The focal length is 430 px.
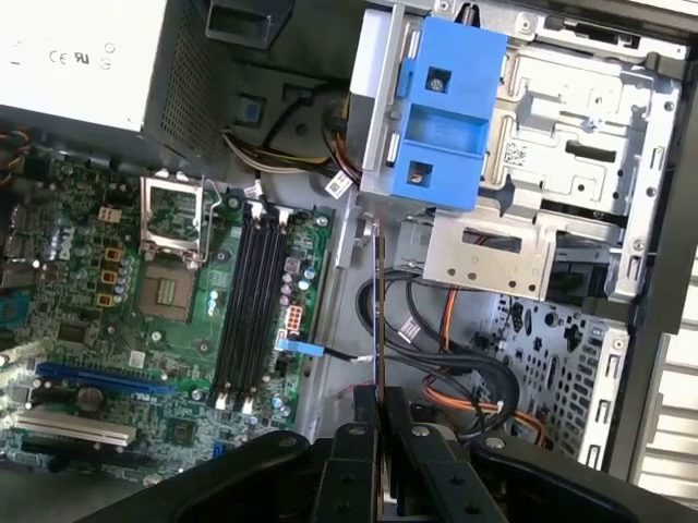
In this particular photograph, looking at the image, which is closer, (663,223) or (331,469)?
(331,469)

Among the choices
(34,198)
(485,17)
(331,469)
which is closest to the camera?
(331,469)

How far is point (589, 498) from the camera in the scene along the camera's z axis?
0.280 feet

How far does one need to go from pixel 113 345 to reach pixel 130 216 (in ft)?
0.34

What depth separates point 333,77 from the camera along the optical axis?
1.121ft

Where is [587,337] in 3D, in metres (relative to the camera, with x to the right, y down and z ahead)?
(0.131, 0.039, 0.236)

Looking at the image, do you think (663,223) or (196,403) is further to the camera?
(196,403)

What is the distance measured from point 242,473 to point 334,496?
2.4cm

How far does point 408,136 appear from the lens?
19.9 centimetres

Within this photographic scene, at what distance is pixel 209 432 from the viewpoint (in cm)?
35.1

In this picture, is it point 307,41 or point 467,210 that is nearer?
point 467,210

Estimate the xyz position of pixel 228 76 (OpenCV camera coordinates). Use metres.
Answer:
(-0.090, -0.141, 0.317)

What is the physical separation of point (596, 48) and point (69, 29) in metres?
0.25

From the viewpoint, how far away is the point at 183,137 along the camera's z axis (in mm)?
253

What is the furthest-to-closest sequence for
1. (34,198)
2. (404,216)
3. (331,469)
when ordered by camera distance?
(34,198) > (404,216) > (331,469)

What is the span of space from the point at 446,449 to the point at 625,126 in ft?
0.62

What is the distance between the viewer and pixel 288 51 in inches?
12.23

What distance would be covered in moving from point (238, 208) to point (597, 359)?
267mm

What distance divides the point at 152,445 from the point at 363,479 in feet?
1.07

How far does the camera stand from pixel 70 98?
7.83 inches

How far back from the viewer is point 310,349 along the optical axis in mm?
334

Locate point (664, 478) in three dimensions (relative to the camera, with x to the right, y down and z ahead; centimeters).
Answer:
(28.0, 18.9, 37.9)

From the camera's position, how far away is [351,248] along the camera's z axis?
1.163 ft
